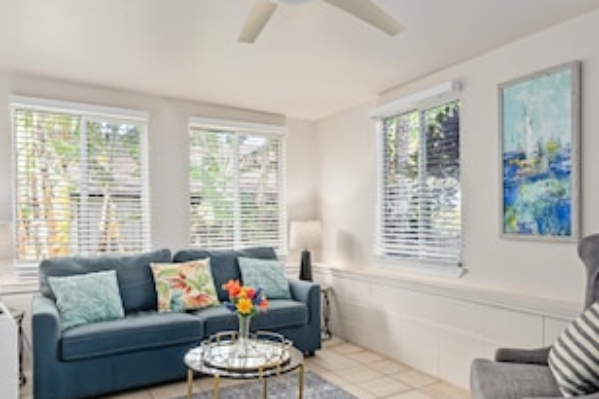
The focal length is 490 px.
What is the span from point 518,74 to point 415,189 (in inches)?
53.6

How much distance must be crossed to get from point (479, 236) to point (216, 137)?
293 cm

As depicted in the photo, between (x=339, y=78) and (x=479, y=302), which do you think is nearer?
(x=479, y=302)

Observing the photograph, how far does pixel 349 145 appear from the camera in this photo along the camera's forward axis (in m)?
5.10

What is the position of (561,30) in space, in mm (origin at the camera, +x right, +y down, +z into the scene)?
(1642, -1054, 2861)

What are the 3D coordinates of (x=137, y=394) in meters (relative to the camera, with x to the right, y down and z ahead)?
(-1.11, 1.37, 3.58)

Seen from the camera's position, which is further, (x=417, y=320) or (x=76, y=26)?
(x=417, y=320)

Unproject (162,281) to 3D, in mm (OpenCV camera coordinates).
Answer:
(-1087, 669, 4134)

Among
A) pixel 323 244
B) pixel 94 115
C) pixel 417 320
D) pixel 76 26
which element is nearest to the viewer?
pixel 76 26

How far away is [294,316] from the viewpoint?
4.23m

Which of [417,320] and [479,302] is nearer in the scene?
[479,302]

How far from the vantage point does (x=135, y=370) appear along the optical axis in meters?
3.58

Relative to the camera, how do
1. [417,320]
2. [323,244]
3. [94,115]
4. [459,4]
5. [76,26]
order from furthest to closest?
[323,244], [94,115], [417,320], [76,26], [459,4]

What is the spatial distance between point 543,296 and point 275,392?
6.39 ft

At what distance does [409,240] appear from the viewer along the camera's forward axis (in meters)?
4.28

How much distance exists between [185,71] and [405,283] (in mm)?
2498

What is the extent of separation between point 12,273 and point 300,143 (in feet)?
9.84

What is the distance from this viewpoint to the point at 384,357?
13.9ft

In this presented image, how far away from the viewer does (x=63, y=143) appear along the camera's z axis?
4.48 meters

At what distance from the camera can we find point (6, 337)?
2.93 metres

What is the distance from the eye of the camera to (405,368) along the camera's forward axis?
3917 mm

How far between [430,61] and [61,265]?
3.27 metres

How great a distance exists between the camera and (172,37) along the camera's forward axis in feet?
10.8
